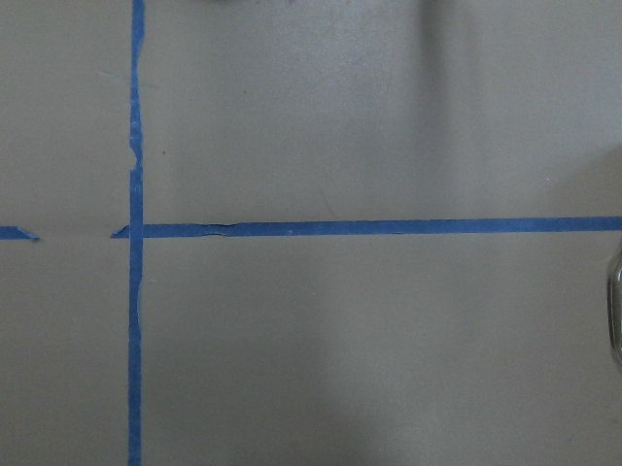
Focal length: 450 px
Question: Is point (417, 67) less than 50 cm out from the lens?
[a] No
[b] Yes
Answer: b

Question: need distance point (360, 345) to point (145, 151)
[a] 21 cm
[b] 88 cm
[c] 43 cm
Answer: a

Question: For this image, determine the depth of point (130, 432).
[a] 52 cm
[b] 33 cm
Answer: b

Question: Checking: how far is point (145, 151) from my camera right now?
[a] 105 cm
[b] 33 cm
[c] 187 cm
[d] 59 cm
Answer: b

Question: How long would a straight line from point (417, 67) to point (2, 302) be?
[a] 35 cm
[b] 132 cm
[c] 68 cm
[d] 18 cm
Answer: a

